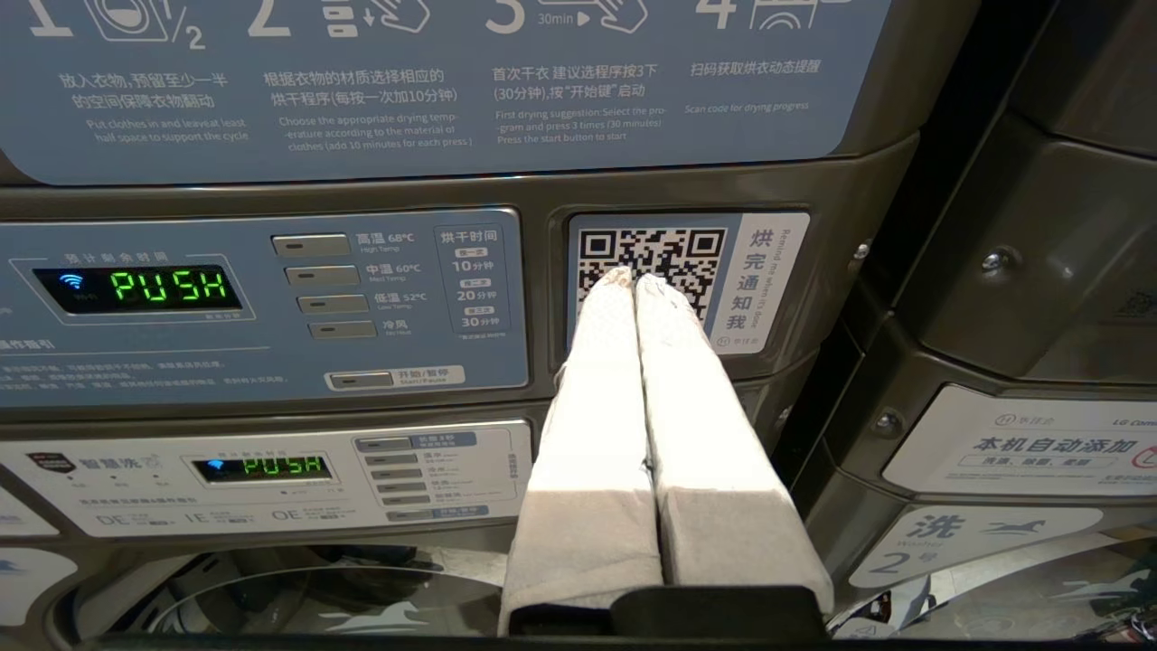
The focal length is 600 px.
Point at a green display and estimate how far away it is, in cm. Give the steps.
Location: (166, 287)
Edges: (47, 292), (233, 287)
Size in the image = √((233 − 47)² + (292 − 287)²) = 186 px
True size ≈ 7.0 cm
Distance from the camera = focal length × true size ÷ size in the image = 600 × 7.0 ÷ 186 = 22.6 cm
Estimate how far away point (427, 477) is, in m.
0.349
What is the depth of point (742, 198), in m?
0.235
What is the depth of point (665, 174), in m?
0.221
